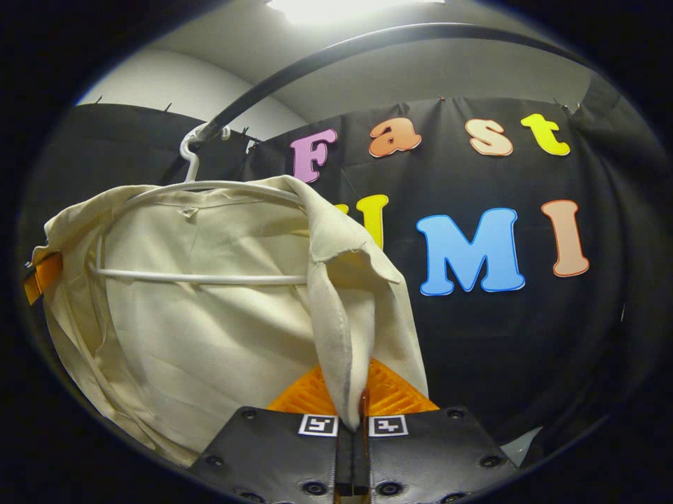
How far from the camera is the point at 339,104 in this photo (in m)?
2.021

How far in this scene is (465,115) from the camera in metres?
0.660

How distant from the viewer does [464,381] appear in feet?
1.798

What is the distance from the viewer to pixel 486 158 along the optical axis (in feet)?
2.009

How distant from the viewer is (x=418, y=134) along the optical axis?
0.749m

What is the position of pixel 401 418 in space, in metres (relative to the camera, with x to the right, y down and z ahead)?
(0.023, 0.072, 0.060)

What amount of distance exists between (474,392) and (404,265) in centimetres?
59.0

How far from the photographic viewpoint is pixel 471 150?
2.107 ft

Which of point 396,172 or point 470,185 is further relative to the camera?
point 396,172

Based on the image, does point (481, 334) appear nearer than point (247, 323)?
No

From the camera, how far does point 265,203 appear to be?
18.5 centimetres

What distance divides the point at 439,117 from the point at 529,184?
48.2 cm

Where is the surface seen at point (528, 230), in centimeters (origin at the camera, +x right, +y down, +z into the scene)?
(60.7, -8.4, 52.1)

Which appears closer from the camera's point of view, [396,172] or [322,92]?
[396,172]

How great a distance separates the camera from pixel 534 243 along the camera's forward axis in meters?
0.506

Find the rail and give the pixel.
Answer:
(350, 47)

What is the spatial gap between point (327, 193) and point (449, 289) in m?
0.636

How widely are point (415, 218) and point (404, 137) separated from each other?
40.8cm
